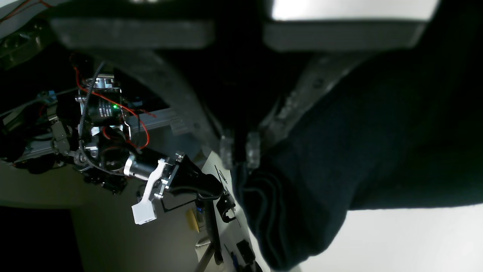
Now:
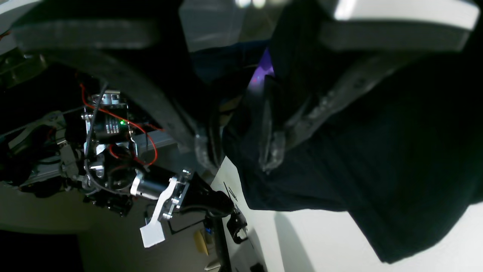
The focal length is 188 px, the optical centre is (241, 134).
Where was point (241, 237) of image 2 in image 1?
[229, 216]
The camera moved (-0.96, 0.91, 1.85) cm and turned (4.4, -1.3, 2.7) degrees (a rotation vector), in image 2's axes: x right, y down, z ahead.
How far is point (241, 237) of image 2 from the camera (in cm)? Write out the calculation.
Match in image 1: (229, 216)
Lens distortion: too large to triangulate
Estimated depth: about 66.9 cm
